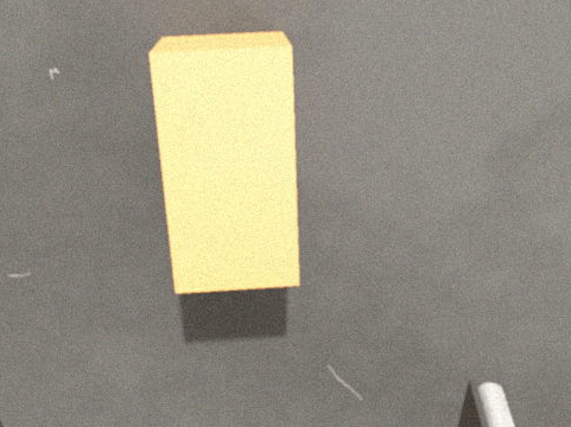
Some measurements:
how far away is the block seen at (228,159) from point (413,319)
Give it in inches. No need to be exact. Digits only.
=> 4
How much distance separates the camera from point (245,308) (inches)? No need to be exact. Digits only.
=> 10
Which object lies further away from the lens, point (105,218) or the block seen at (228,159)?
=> point (105,218)
